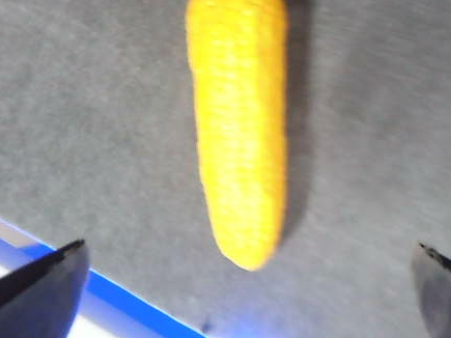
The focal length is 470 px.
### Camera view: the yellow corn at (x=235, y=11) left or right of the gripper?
left

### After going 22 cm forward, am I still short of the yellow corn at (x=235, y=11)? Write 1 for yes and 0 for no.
0

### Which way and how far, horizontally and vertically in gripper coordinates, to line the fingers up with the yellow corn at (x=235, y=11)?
1.0 cm to the left, 6.1 cm up

